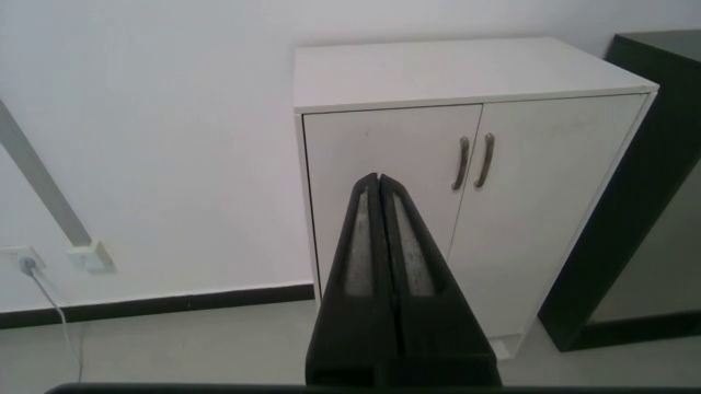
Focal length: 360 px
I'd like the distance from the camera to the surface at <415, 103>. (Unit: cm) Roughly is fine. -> The camera is 42 centimeters from the surface at <415, 103>.
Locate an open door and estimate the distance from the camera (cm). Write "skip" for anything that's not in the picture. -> skip
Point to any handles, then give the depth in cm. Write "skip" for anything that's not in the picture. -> <486, 161>, 49 centimeters
